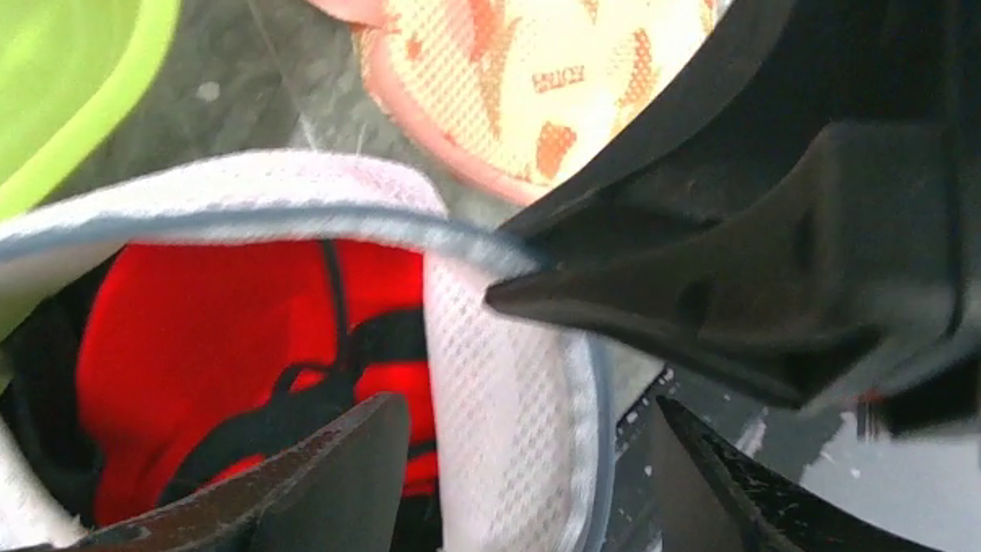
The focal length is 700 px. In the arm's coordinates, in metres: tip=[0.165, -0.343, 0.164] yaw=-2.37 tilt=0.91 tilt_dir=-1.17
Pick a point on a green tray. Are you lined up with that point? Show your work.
Green tray: pixel (18, 17)
Where the gripper would land, going straight down: (444, 374)
Gap right in the image ≈ -0.120 m
Gap up in the image ≈ 0.112 m
Image right, in the arm's axes = (cos(yaw), sin(yaw)) = (cos(-2.37), sin(-2.37)) = (-0.717, -0.697)
Image up, in the arm's axes = (-sin(yaw), cos(yaw)) = (0.697, -0.717)
Move = gap right × image right + gap up × image up = -0.120 × (-0.717, -0.697) + 0.112 × (0.697, -0.717) = (0.164, 0.003) m
Goal = tip + move = (0.165, -0.343) + (0.164, 0.003) = (0.329, -0.340) m
Length of the move = √(0.164² + 0.003²) = 0.164 m
Lined up (within 0.02 m)? 0.164 ≥ 0.02, so no
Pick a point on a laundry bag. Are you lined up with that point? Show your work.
Laundry bag: pixel (521, 432)
Where the gripper would land, going straight down: (444, 374)
Gap right in the image ≈ 0.016 m
Gap up in the image ≈ -0.015 m
Image right, in the arm's axes = (cos(yaw), sin(yaw)) = (cos(-2.37), sin(-2.37)) = (-0.717, -0.697)
Image up, in the arm's axes = (-sin(yaw), cos(yaw)) = (0.697, -0.717)
Move = gap right × image right + gap up × image up = 0.016 × (-0.717, -0.697) + (-0.015) × (0.697, -0.717) = (-0.022, 0.000) m
Goal = tip + move = (0.165, -0.343) + (-0.022, 0.000) = (0.143, -0.343) m
Length of the move = √((-0.022)² + 0.000²) = 0.022 m
Lined up (within 0.02 m)? 0.022 ≥ 0.02, so no
